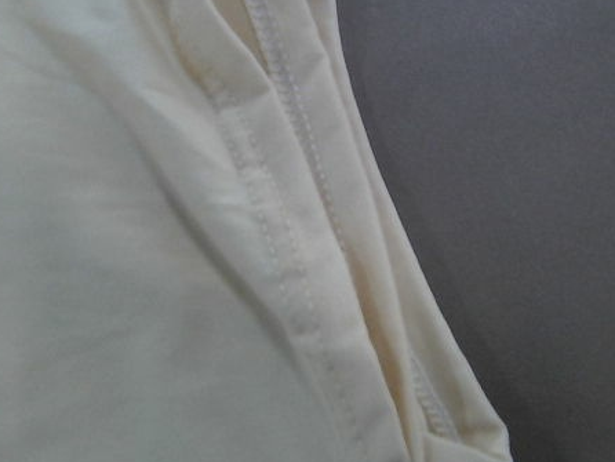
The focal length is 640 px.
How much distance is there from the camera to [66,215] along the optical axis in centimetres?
19.5

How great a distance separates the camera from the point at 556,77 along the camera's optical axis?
0.602ft

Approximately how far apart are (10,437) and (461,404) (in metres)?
0.125

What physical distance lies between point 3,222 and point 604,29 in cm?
19.0

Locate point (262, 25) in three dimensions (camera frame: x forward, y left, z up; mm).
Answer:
(198, 14, 64)

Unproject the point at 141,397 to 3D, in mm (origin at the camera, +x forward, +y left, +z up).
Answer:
(182, 46, -46)

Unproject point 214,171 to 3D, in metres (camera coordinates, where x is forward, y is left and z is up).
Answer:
(0.186, 0.027, 0.017)

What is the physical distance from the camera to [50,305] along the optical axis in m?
0.191

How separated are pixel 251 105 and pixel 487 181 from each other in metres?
0.073

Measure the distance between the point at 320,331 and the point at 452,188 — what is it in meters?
0.056

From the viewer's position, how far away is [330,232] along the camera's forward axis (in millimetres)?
179

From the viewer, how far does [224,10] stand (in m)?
0.203

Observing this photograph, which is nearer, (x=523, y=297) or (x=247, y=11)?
(x=523, y=297)

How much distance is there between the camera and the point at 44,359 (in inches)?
7.43

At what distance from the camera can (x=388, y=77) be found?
0.636 ft

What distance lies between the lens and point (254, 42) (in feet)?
0.648

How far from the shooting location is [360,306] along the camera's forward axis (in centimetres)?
17.3

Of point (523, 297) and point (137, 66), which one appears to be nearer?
point (523, 297)

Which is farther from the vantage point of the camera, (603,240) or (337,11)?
(337,11)
